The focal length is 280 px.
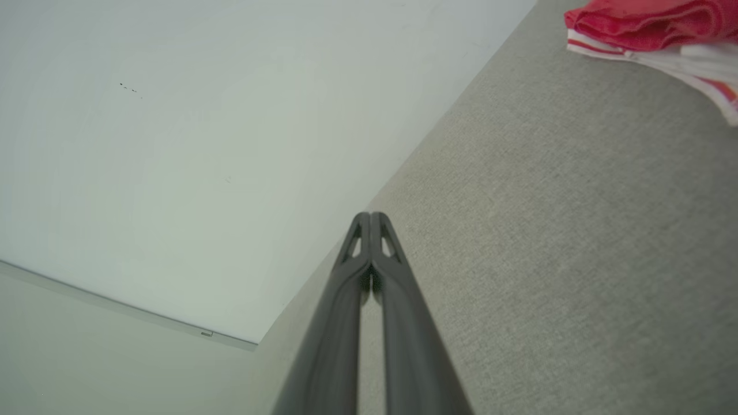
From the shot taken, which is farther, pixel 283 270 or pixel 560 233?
pixel 283 270

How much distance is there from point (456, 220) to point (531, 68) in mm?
174

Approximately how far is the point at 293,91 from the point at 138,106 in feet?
1.10

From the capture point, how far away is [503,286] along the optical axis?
0.19 meters

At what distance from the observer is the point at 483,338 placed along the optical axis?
18.0 centimetres

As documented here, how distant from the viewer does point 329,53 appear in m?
0.54

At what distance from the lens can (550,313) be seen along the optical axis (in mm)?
155

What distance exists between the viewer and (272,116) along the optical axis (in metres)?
0.60

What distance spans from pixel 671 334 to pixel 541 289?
0.06 meters

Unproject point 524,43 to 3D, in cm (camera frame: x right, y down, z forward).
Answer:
(18.0, -18.2, 31.7)

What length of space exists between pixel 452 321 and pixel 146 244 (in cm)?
90.9

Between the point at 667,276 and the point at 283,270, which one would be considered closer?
the point at 667,276

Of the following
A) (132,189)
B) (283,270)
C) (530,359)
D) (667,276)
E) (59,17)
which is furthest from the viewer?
(283,270)

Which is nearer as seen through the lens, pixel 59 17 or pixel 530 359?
pixel 530 359

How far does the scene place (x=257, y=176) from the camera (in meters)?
0.68

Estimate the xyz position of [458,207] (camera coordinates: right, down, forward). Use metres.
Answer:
(0.085, 0.004, 0.263)

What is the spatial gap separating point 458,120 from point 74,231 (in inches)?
40.54

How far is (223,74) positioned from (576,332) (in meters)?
0.65

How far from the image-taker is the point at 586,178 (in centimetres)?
17.4

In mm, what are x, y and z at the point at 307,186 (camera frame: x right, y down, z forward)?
(-148, -40, 696)

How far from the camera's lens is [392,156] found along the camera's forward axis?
2.155ft

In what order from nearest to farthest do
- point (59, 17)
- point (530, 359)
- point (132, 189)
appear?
point (530, 359), point (59, 17), point (132, 189)

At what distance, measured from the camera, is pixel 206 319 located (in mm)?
989
